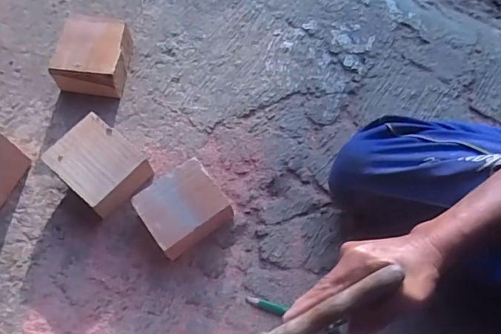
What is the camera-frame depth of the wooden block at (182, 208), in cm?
68.7
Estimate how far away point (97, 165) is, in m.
0.670
